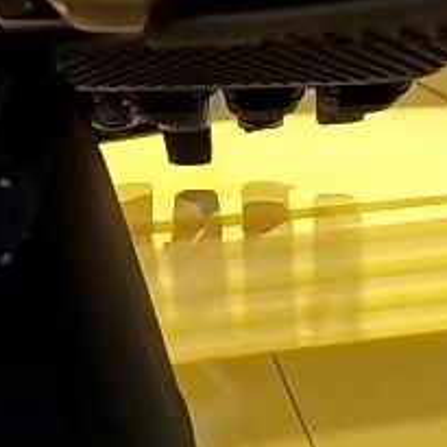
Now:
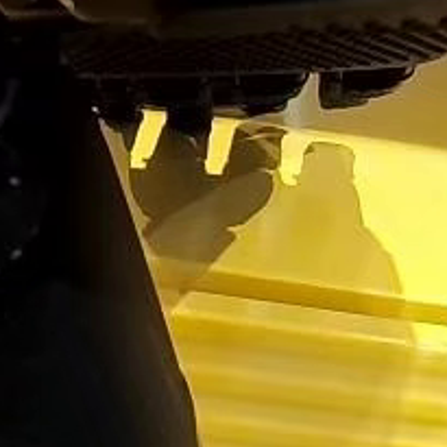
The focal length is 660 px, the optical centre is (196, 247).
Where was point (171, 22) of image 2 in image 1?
on the gripper
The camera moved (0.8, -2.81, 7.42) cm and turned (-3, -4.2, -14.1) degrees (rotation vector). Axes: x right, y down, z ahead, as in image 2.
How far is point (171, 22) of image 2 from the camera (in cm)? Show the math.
Match in image 1: it moves with the camera, so can't triangulate
Estimated depth ≈ 5.9 cm
